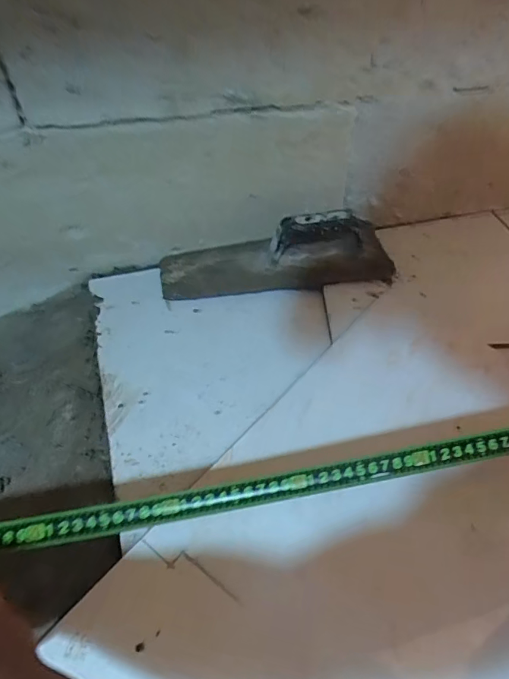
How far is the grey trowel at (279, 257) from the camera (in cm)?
59.0
